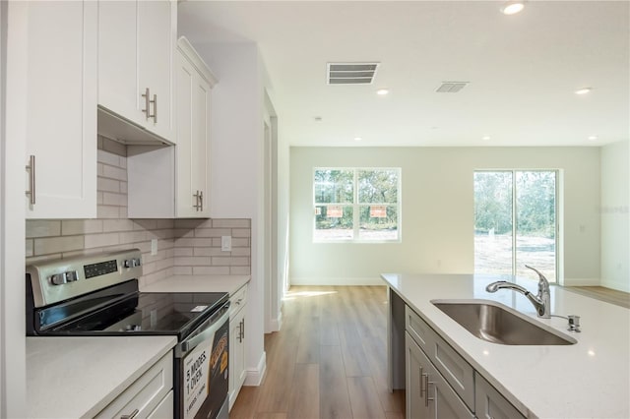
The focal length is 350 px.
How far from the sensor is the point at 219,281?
2.39 m

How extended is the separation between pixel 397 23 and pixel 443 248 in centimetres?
515

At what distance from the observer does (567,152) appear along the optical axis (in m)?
6.72

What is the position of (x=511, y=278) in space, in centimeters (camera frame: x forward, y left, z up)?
(247, -140, -49)

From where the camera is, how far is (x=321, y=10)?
7.40 feet

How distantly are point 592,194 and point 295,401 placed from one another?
713 centimetres

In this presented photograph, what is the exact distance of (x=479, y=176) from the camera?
269 inches

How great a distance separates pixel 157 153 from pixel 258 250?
3.45 ft

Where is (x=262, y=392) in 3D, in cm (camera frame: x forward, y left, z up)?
(261, 40, -138)

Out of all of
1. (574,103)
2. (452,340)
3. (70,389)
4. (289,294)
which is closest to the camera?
(70,389)

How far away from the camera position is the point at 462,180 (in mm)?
6746

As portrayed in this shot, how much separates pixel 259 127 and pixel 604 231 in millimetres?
7205

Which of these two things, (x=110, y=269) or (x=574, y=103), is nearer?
(x=110, y=269)

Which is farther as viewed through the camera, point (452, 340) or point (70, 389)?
point (452, 340)

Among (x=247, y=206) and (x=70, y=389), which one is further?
(x=247, y=206)

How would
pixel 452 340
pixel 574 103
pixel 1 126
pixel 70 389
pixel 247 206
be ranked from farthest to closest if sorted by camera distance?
pixel 574 103
pixel 247 206
pixel 452 340
pixel 70 389
pixel 1 126

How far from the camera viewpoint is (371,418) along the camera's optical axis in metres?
2.28

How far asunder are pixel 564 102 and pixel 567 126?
1.36 metres

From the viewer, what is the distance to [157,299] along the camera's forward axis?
6.23 feet

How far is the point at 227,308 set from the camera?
199 centimetres

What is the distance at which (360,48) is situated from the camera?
279 centimetres

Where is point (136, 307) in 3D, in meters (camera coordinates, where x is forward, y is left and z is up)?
(1.75, 0.90, -0.49)

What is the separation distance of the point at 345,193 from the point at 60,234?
5.61 meters
